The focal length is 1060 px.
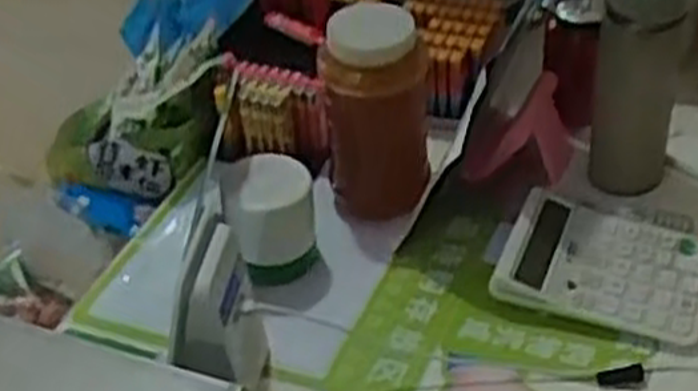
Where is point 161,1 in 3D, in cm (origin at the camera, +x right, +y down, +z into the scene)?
(-18.9, -19.5, 109.1)

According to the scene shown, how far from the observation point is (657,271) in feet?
2.768

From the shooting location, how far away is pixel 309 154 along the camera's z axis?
952 mm

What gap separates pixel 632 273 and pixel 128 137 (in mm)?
451

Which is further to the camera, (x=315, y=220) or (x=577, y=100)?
(x=577, y=100)

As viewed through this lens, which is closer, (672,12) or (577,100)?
(672,12)

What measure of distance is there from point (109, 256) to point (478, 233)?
1.066 feet

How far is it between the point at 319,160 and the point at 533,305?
25.0cm

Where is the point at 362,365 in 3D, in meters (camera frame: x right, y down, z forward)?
(0.010, 0.127, 0.784)

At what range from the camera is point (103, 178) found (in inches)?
39.63

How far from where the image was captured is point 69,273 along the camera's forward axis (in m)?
0.963

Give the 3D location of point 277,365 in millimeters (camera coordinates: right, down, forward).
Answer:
(-55, 131, 811)

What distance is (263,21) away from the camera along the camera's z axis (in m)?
0.955

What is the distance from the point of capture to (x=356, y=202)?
0.898 metres

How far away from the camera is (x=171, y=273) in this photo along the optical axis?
2.875 ft

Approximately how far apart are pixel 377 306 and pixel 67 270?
0.314 metres

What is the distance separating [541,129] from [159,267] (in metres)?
0.349

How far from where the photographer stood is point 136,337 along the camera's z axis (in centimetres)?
82.6

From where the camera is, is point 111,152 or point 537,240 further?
point 111,152

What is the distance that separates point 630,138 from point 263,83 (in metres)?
0.506

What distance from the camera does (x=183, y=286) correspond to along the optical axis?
2.278 ft

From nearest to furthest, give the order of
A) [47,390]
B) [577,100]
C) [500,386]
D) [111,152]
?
[47,390] → [500,386] → [111,152] → [577,100]

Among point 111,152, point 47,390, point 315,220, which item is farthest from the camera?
point 111,152
